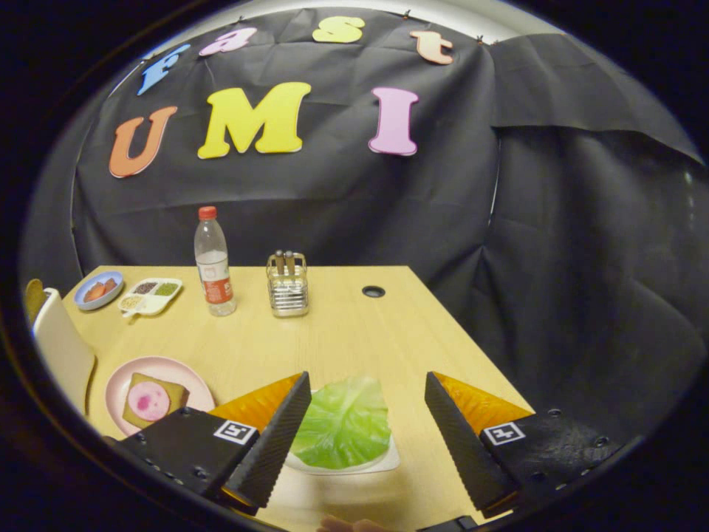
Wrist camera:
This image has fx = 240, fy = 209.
In this image, which is closer: the point at 232,268 or the point at 185,328?

The point at 185,328

In this image, which is closer: the point at 438,365 or the point at 444,337?

The point at 438,365

In this image, which is closer: the point at 498,174 or the point at 301,102?

The point at 301,102

Using depth, how far is the point at 301,102 from the point at 444,337?

Approx. 86.9 cm

